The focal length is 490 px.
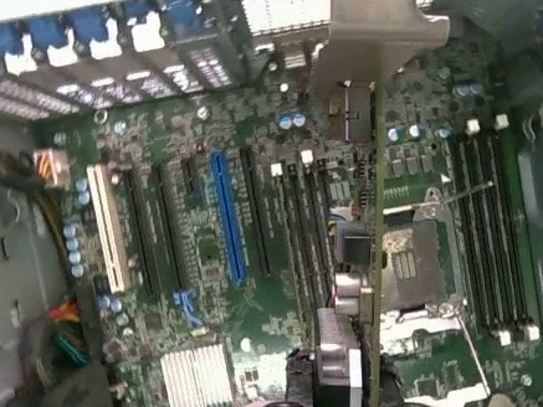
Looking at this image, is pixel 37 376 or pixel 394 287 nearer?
pixel 37 376

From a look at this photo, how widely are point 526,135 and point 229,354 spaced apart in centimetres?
25.4

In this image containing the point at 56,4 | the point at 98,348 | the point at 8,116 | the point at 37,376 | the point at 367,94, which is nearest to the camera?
the point at 367,94

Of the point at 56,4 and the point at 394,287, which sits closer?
the point at 56,4

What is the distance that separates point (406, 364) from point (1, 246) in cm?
27.1

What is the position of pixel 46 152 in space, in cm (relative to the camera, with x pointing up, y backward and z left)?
(3.3, -33.0, 14.4)

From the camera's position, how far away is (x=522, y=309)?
330 millimetres

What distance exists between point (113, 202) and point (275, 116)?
127 mm

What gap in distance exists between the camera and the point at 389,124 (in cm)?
33.9

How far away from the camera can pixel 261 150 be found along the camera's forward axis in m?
0.344

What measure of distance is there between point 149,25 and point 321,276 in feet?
0.630

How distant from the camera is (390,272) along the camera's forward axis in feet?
1.106

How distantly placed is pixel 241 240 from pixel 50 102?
0.479ft

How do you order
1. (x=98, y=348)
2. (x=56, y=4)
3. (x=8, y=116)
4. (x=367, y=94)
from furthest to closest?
(x=98, y=348)
(x=8, y=116)
(x=56, y=4)
(x=367, y=94)

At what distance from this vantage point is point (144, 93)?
0.324m

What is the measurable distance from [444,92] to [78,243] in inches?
10.81

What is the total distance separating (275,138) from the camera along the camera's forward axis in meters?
0.343

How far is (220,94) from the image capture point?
346 mm

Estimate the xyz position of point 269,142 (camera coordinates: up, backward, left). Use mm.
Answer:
(42, -344, 1)

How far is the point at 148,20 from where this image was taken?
0.780ft

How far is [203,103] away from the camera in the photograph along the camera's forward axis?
34.7cm

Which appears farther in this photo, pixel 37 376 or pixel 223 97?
pixel 223 97

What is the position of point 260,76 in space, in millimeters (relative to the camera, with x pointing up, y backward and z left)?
(88, -344, 7)
